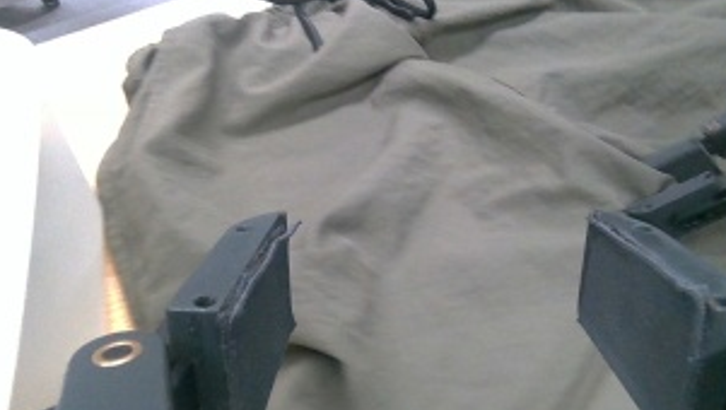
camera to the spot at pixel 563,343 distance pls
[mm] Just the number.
216
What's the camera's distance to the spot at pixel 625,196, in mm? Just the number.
257
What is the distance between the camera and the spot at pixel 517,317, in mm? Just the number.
225
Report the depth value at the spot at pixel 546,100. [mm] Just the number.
307
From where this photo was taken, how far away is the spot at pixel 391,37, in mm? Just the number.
318
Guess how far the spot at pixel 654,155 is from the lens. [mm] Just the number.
259
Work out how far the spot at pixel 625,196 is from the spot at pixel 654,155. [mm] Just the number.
26
